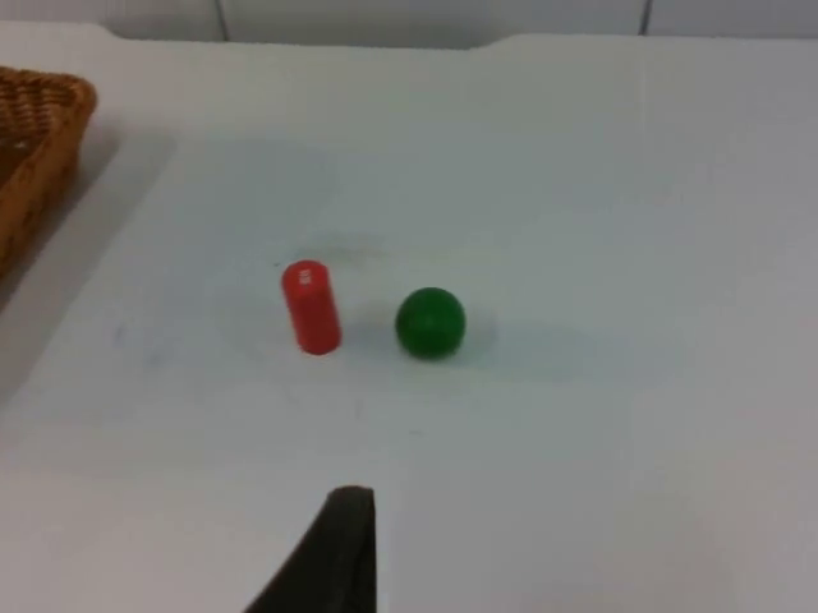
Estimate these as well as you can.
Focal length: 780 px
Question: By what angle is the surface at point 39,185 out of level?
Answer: 67 degrees.

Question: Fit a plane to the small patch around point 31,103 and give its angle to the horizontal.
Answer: 74 degrees.

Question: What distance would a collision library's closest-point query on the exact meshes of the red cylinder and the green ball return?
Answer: 3.6 centimetres.

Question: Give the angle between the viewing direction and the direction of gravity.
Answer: 42 degrees.

